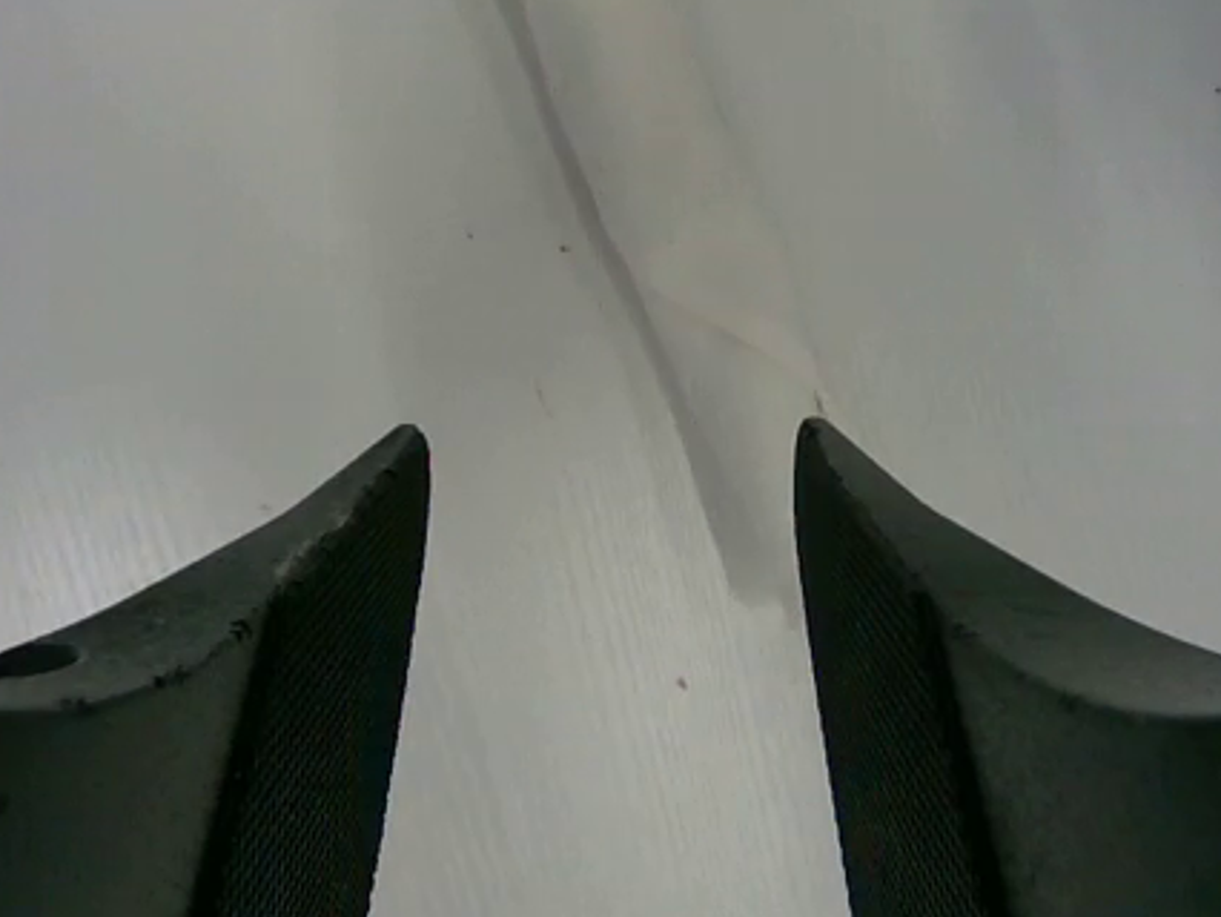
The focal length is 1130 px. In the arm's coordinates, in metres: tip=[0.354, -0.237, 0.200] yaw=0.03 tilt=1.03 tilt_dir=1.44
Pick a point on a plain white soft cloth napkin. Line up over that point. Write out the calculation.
Plain white soft cloth napkin: at (692, 230)
Going straight down, the gripper lands at: (448, 436)
Offset right in the picture ≈ 0.073 m
Offset up in the picture ≈ 0.062 m
Picture right, in the arm's axes = (cos(yaw), sin(yaw)) = (cos(0.03), sin(0.03)) = (1.000, 0.030)
Picture up, in the arm's axes = (-sin(yaw), cos(yaw)) = (-0.030, 1.000)
Move = offset right × picture right + offset up × picture up = 0.073 × (1.000, 0.030) + 0.062 × (-0.030, 1.000) = (0.071, 0.064) m
Target = tip + move = (0.354, -0.237) + (0.071, 0.064) = (0.425, -0.173) m
Length of the move = √(0.071² + 0.064²) = 0.096 m
Already lined up (within 0.02 m)? 0.096 ≥ 0.02, so no
